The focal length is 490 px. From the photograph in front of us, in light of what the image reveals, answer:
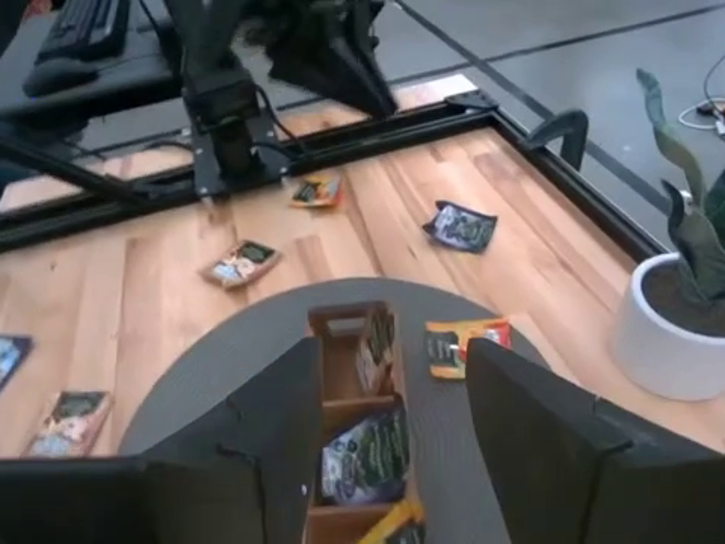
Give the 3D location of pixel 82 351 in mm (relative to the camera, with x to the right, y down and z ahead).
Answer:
(-284, 80, 487)

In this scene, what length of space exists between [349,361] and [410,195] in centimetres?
26.7

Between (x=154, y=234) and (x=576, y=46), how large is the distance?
10.092 feet

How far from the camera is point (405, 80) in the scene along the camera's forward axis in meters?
2.842

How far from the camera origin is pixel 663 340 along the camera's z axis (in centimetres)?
35.8

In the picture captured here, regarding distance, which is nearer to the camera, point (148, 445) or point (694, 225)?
point (694, 225)

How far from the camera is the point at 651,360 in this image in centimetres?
37.7

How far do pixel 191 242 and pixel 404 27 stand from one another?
11.022ft

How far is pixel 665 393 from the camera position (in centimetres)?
38.7

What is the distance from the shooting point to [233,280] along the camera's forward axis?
0.530 meters

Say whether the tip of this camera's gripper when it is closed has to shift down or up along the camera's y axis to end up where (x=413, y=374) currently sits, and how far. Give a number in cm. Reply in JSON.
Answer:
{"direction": "down", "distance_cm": 7.0}

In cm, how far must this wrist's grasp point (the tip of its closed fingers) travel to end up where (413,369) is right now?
33.0

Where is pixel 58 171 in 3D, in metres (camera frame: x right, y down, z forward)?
(-0.364, -0.120, 0.574)

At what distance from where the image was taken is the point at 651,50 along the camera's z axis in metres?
2.790

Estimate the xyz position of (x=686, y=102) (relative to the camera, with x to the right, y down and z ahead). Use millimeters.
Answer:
(1551, -814, 2356)

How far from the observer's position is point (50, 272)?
1.909 feet

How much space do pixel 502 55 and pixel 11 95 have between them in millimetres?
2785

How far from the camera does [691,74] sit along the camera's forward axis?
2541 millimetres

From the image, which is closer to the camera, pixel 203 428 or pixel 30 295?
pixel 203 428

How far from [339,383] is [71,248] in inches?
16.52

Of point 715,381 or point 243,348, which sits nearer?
point 715,381

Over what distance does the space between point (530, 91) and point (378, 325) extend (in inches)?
101.49

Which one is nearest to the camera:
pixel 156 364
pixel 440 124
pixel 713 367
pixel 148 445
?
pixel 713 367

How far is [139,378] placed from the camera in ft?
1.493

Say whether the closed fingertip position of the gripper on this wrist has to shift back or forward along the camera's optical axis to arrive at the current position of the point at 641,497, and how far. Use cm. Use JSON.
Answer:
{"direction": "back", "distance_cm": 5.5}

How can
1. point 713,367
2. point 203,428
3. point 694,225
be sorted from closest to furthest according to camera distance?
point 203,428 < point 694,225 < point 713,367

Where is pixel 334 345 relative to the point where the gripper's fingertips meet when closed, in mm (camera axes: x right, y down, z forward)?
(-33, 45, 318)
